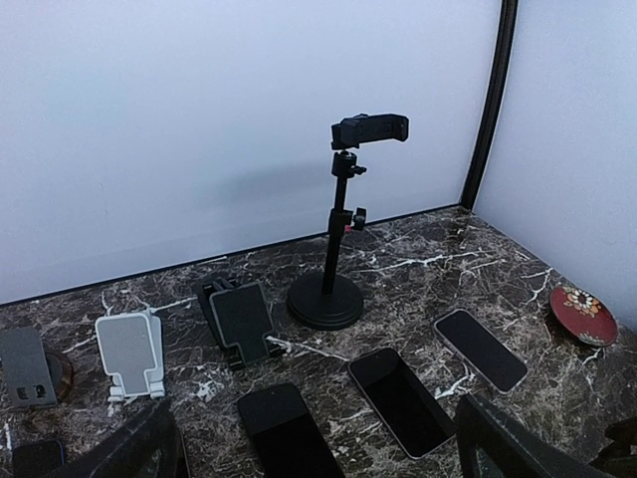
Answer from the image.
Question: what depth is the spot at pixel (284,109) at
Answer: Its depth is about 0.524 m.

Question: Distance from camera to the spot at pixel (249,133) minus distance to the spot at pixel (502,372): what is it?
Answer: by 0.136 m

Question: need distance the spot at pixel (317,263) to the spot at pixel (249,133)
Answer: It comes to 0.242 m.

